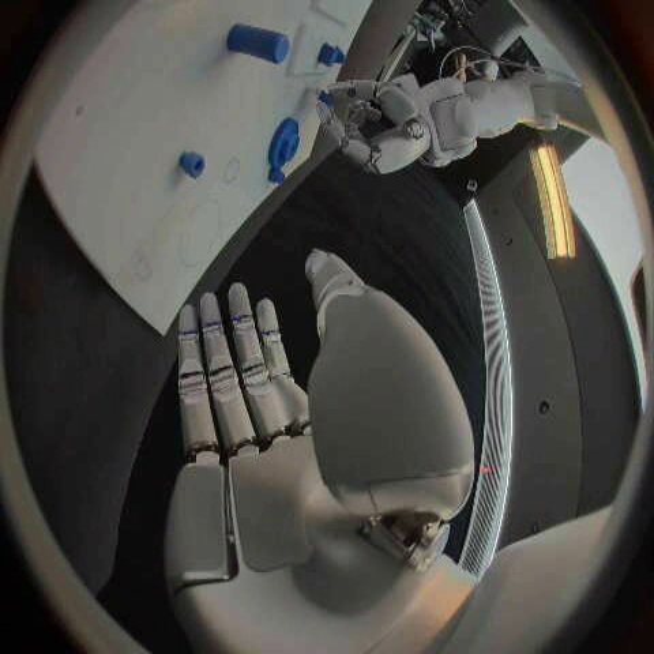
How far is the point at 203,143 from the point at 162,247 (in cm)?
7.4

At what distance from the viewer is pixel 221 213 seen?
176 millimetres

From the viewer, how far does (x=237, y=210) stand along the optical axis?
20.7cm

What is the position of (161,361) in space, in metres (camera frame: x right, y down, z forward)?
(-0.214, 0.038, 0.187)

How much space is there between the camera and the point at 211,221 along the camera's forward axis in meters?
0.167

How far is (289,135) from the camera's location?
0.618 feet

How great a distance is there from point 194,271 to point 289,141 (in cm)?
18.2

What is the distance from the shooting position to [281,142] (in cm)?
18.6

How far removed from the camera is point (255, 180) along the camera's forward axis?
205 mm

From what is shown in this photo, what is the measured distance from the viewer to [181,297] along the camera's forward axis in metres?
0.175

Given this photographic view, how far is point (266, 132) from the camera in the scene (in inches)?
6.31

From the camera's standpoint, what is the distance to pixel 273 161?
20.2 cm

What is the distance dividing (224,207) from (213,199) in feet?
0.093

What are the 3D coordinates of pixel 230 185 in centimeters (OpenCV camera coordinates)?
(-9.9, -12.3, 16.3)

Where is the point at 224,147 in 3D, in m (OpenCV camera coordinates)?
(-0.087, -0.127, 0.119)
